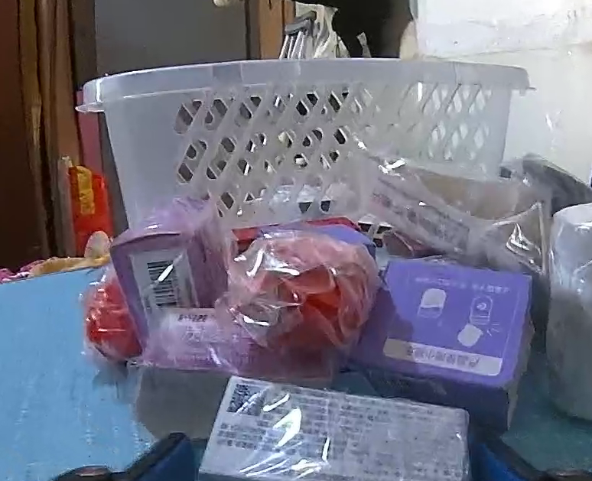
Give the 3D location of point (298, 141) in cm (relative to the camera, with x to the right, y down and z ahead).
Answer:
(0.1, -5.4, 31.2)

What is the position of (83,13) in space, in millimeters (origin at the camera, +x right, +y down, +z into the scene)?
(-1023, -1118, 2473)

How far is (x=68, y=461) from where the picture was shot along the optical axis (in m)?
0.171

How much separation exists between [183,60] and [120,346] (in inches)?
104.11

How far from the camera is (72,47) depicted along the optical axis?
8.272 ft

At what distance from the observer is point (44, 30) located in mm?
2382

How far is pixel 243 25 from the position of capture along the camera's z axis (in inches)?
108.15

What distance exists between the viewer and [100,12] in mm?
2448

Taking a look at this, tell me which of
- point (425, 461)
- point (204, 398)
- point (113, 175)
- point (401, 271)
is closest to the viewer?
point (425, 461)

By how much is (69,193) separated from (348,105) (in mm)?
2376

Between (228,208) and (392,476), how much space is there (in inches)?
8.50

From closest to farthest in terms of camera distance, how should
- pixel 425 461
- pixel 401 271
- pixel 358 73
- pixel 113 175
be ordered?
1. pixel 425 461
2. pixel 401 271
3. pixel 358 73
4. pixel 113 175

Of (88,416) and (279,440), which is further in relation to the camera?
(88,416)

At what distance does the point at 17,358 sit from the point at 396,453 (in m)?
0.211

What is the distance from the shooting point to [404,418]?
0.131 metres

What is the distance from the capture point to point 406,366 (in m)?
0.158

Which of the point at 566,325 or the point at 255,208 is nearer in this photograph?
the point at 566,325

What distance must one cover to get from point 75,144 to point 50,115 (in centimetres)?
19.7

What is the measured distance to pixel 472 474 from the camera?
119 mm

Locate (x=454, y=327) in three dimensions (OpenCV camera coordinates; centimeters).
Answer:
(4.7, 2.5, 16.3)

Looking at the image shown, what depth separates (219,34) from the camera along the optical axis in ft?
8.863

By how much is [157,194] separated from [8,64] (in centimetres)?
222.9

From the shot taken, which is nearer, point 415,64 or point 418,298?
point 418,298
